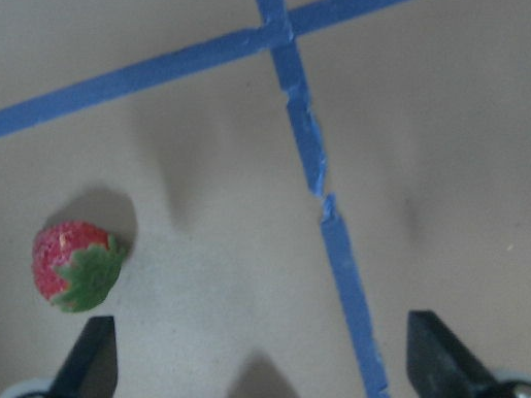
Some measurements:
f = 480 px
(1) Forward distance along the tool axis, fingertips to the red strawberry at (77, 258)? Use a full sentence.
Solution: Along the gripper's pointing direction, the red strawberry at (77, 258) lies ahead of the fingertips by 0.006 meters.
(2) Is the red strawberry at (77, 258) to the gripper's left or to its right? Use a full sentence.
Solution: To bring the tool in line with the red strawberry at (77, 258), nudge it left.
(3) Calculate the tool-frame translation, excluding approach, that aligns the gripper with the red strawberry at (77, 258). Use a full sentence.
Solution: The alignment correction needed for the red strawberry at (77, 258) in gripper coordinates is 0.062 meters left and 0.021 meters up.
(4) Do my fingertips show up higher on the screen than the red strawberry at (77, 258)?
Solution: No.
